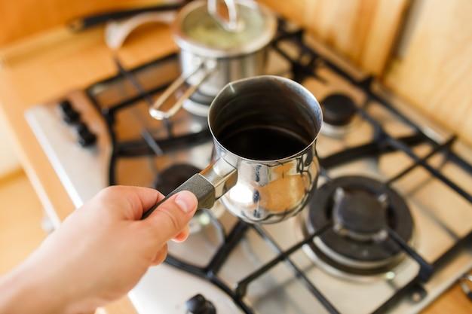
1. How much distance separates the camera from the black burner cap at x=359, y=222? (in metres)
I'd say 0.614 metres.
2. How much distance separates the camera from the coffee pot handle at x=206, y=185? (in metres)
I'd say 0.508 metres.
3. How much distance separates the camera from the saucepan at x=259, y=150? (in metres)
I'd say 0.591 metres.
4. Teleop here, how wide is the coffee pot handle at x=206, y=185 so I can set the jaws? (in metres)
I'd put it at 0.026 metres.
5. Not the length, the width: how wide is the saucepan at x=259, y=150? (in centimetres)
9.7 centimetres wide.
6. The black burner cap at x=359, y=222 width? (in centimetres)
roughly 9.8 centimetres
